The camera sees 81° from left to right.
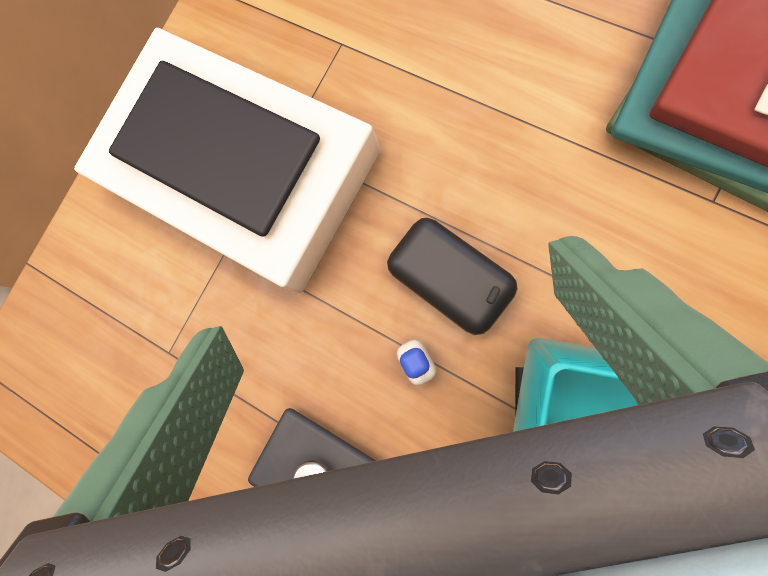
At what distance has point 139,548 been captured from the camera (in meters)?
0.063

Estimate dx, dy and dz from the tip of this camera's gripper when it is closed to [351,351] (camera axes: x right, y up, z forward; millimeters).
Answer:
(-36, -62, 342)

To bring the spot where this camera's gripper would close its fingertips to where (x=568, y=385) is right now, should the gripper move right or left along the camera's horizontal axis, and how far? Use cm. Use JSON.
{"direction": "right", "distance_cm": 17.1}

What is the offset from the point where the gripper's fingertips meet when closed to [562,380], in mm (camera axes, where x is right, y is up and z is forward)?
(165, -79, 268)

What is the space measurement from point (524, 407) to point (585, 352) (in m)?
0.069

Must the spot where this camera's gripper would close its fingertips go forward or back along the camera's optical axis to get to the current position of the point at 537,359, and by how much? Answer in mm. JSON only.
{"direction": "forward", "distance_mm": 207}

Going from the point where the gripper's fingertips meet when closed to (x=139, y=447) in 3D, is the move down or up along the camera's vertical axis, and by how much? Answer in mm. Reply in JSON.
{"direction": "down", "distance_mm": 30}

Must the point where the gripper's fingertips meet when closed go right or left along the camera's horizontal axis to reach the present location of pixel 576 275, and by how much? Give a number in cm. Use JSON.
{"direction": "right", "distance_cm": 5.2}

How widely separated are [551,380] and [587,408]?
142 mm

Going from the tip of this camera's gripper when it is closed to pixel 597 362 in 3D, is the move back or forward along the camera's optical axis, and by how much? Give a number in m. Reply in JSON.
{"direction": "forward", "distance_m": 0.175}

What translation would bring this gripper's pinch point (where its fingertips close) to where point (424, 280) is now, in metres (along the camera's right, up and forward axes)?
(0.040, 0.015, 0.305)

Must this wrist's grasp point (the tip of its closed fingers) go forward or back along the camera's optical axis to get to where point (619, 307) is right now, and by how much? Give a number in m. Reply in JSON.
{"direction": "back", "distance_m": 0.050}

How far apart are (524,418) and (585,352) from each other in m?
0.074

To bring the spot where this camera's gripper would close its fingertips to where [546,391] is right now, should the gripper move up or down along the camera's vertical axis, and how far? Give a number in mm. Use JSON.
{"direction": "down", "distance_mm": 63}

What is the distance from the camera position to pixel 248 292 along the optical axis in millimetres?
522

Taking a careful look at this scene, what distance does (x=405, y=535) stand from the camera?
5.4 cm

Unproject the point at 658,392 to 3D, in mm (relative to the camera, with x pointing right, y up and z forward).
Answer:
(54, -21, 89)

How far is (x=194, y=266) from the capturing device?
536 mm

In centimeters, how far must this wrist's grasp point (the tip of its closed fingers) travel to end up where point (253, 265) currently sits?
33.7

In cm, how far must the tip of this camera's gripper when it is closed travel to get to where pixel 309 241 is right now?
31.9
